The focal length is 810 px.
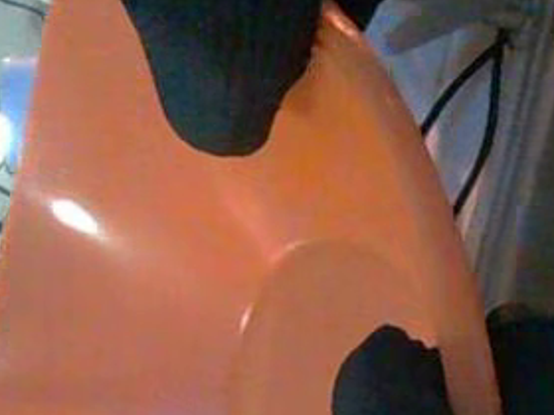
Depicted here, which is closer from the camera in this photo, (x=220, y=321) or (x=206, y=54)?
(x=206, y=54)

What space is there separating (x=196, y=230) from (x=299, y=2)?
119 mm

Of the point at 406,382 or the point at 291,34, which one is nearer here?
the point at 406,382

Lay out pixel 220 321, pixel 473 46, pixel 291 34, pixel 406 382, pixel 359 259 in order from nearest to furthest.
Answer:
1. pixel 406 382
2. pixel 291 34
3. pixel 359 259
4. pixel 220 321
5. pixel 473 46

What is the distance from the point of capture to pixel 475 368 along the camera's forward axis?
0.247 ft

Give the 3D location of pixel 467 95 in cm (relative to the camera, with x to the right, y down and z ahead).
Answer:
(11.4, -6.6, 47.7)

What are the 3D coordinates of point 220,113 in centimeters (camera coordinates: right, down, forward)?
(-0.7, -1.2, 10.8)

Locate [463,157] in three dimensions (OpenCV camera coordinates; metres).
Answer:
(0.113, -0.030, 0.477)

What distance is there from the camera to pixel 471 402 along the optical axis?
0.241 ft

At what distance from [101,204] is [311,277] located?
6.7cm

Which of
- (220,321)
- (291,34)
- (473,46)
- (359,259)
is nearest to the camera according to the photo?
(291,34)

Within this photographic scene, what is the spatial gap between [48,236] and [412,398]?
0.171 metres

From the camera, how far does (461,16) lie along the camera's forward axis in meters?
0.416

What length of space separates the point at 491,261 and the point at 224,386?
232 mm

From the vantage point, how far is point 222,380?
219mm

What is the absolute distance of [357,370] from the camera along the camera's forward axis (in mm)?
80

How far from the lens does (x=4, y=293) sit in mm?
230

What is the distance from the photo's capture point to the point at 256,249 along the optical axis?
0.202 meters

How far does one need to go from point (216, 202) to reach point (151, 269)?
32 millimetres

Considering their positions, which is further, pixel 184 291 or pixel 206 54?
pixel 184 291

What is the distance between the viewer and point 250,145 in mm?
113

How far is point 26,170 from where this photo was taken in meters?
0.218
